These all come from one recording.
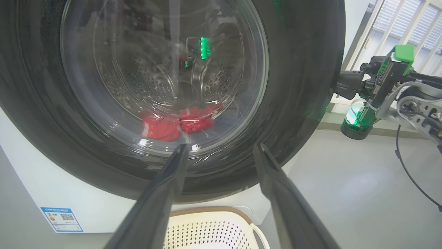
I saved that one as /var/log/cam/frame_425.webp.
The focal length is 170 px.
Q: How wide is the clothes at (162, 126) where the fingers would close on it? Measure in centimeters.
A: 7.2 cm
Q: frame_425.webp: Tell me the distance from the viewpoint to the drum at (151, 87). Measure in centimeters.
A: 33.7 cm
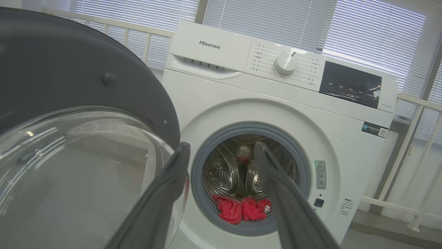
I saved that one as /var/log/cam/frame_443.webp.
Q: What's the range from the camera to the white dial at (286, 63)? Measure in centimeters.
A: 40.0 cm
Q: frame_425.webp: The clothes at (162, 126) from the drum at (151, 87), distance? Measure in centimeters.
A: 8.2 cm
